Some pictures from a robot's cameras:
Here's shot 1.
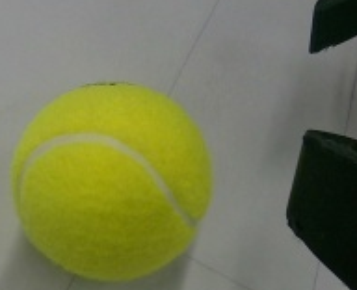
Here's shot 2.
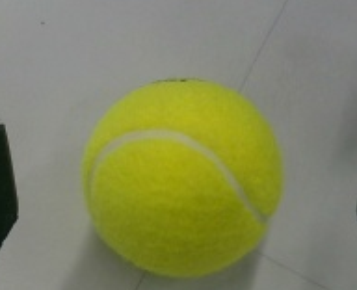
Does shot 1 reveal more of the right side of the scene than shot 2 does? yes
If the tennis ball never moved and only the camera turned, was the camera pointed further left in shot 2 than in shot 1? yes
